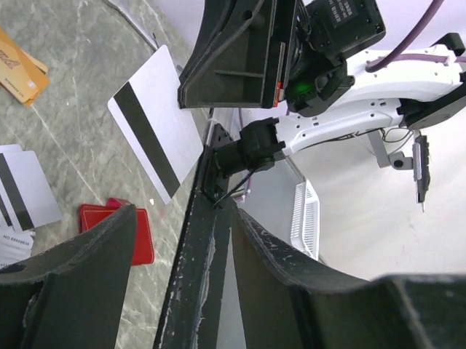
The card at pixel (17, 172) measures 0.051 metres across.
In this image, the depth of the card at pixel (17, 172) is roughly 0.329 metres.
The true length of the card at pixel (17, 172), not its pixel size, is 0.084 metres.
